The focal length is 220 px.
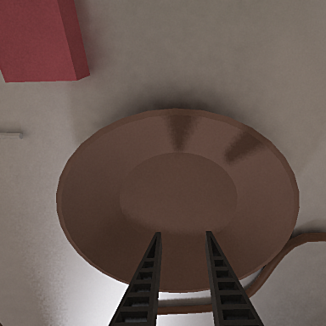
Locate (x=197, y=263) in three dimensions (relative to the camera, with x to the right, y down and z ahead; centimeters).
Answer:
(2.7, 7.8, 17.0)

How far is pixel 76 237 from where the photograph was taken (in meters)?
0.149

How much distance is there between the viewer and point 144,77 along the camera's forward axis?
0.383 feet

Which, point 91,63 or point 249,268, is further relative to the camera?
point 249,268

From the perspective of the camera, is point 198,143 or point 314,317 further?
point 314,317

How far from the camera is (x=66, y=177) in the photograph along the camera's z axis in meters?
0.124

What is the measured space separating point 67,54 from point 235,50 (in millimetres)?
78

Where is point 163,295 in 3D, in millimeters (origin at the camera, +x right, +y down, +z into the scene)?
(1, 128, 214)

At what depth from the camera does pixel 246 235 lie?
0.500 ft

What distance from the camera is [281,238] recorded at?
13.7cm

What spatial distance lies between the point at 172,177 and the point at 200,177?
0.018 m

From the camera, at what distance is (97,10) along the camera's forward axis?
0.342 ft

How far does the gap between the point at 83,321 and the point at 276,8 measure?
0.315 meters

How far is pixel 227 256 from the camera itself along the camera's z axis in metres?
0.162

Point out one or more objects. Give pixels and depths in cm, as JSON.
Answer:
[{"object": "block", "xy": [35, 39], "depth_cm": 9.7}, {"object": "plate", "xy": [177, 196], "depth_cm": 14.9}]

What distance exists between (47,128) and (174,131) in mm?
77

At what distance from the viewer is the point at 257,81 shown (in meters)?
0.112
